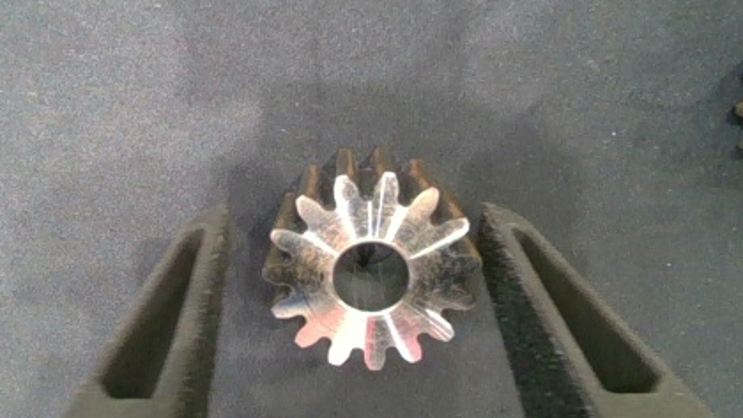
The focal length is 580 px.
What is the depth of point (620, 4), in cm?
11.2
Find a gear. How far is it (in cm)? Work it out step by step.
Position in the image: (372, 264)
Opposite edges: (272, 243), (471, 275)
Size in pixels = sqrt((471 - 272)^2 + (275 - 243)^2) = 202 px
Physical size: about 3.8 cm
Distance = focal length * physical size / size in pixels = 580 * 3.8 / 202 = 10.9 cm
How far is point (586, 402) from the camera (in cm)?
7.4
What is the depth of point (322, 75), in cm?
12.1
